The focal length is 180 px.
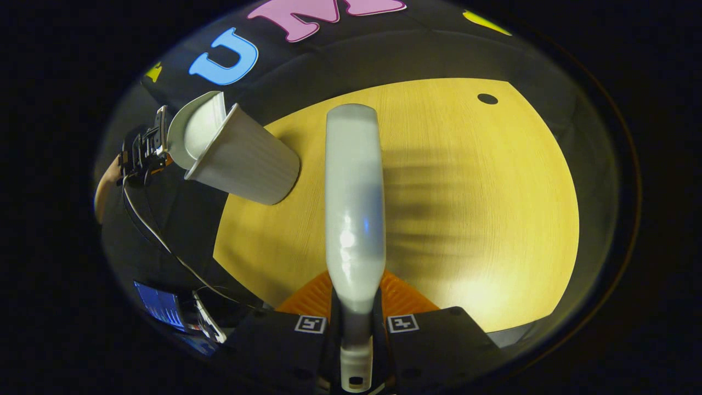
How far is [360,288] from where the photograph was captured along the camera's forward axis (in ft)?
0.306

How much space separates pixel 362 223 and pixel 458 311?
0.259ft

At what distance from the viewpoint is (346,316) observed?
0.298 ft

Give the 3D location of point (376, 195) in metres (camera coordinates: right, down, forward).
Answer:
(0.014, -0.005, 0.101)

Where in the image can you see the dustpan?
[195,131]

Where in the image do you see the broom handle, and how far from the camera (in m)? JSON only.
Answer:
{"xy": [353, 209], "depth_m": 0.097}

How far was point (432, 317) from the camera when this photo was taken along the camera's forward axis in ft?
0.201

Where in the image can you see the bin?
[246,159]

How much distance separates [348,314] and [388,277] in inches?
1.66

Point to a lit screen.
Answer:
[162, 308]

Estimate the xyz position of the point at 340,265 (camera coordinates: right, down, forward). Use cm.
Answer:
(-0.7, 4.2, 9.6)

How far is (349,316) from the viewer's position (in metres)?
0.091

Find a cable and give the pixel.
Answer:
[158,237]

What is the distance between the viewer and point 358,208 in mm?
97

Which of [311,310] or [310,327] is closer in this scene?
[310,327]

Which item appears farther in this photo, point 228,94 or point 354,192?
point 228,94

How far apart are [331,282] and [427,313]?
0.071 meters

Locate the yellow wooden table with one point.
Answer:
(466, 220)

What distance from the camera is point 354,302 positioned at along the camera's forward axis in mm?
92

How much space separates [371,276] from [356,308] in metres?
0.027

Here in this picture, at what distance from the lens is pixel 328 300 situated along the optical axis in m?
0.092

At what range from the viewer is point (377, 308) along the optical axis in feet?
0.277
